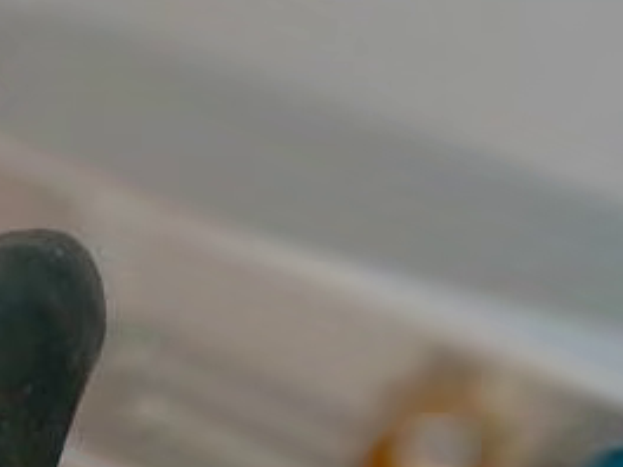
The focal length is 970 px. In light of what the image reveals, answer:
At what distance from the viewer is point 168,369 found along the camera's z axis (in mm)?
538

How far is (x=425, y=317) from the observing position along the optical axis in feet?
0.941

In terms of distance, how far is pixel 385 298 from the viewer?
290 mm

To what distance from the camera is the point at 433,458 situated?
16.59 inches

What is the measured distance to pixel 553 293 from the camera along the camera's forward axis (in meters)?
0.286

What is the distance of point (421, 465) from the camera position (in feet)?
1.388

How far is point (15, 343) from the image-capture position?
78mm

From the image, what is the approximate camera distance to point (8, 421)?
0.248 feet

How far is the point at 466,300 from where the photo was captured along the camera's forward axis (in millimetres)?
288
